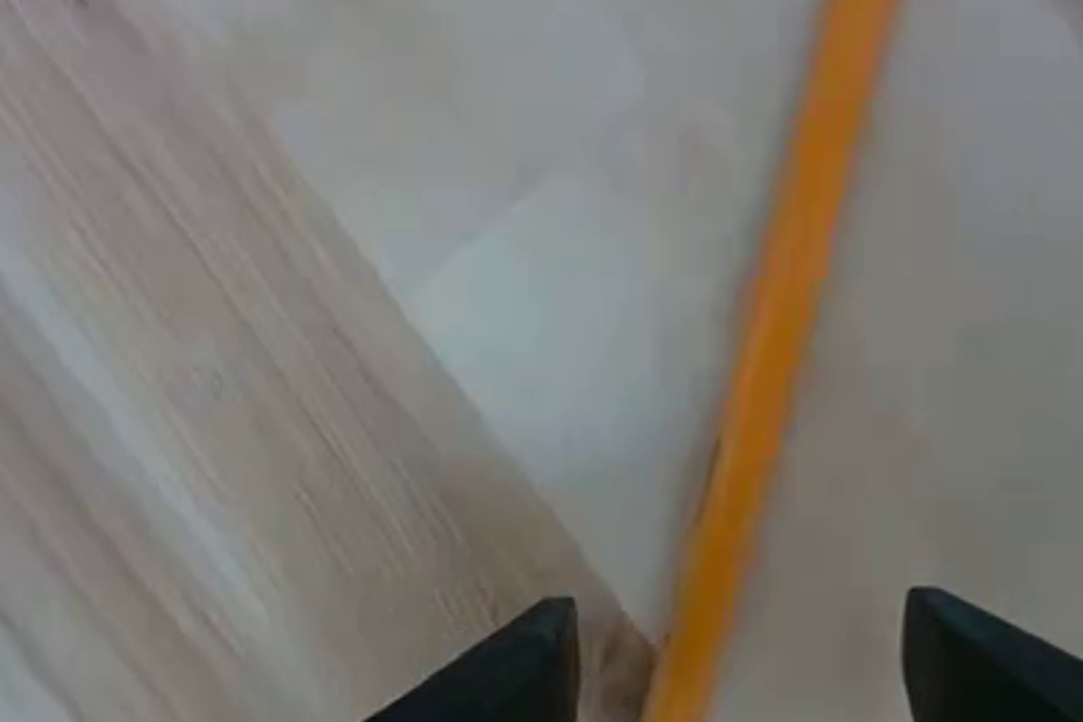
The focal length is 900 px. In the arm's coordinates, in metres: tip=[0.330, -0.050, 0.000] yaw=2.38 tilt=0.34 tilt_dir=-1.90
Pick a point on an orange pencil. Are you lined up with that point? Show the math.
Orange pencil: pixel (734, 537)
Spot straight below the gripper: (739, 619)
Error right in the image ≈ 0.000 m
Error up in the image ≈ 0.011 m
Image right, in the arm's axes = (cos(yaw), sin(yaw)) = (cos(2.38), sin(2.38)) = (-0.724, 0.690)
Image up, in the arm's axes = (-sin(yaw), cos(yaw)) = (-0.690, -0.724)
Move = error right × image right + error up × image up = 0.000 × (-0.724, 0.690) + 0.011 × (-0.690, -0.724) = (-0.008, -0.008) m
New position = tip + move = (0.330, -0.050) + (-0.008, -0.008) = (0.322, -0.058) m
Length of the move = √((-0.008)² + (-0.008)²) = 0.011 m
Lined up (within 0.02 m)? 0.011 < 0.02, so yes
